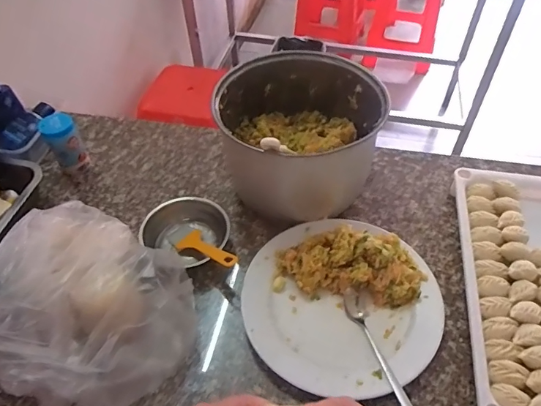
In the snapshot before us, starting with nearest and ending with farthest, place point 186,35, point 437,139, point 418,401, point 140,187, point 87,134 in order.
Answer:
point 418,401 → point 140,187 → point 87,134 → point 186,35 → point 437,139

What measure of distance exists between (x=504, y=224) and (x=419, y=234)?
0.370ft

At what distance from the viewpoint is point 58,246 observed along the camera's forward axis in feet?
1.679

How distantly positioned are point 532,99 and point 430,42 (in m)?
0.629

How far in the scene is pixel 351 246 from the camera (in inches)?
20.55

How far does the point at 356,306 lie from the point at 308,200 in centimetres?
15.7

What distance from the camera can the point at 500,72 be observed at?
2.276 meters

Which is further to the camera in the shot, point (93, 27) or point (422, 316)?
point (93, 27)

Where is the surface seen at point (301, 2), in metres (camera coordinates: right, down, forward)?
(0.166, -1.034, 2.272)

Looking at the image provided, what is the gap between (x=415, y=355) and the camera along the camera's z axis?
0.470 meters

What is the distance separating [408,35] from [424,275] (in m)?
2.223

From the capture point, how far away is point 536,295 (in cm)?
50.5

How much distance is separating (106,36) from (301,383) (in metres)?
1.123

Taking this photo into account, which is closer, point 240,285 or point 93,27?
point 240,285

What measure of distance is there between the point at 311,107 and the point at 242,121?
0.118 metres

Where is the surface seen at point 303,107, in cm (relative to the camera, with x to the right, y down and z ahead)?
(5.7, -15.8, 71.6)

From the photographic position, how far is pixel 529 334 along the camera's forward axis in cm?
45.3

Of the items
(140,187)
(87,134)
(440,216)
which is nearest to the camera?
(440,216)

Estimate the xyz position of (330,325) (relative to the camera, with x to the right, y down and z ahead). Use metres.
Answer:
(0.075, 0.153, 0.513)

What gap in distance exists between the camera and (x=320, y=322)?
0.515 meters

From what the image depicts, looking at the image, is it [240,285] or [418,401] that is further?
[240,285]

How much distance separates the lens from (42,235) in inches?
19.60

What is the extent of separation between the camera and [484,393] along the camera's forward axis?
16.41 inches
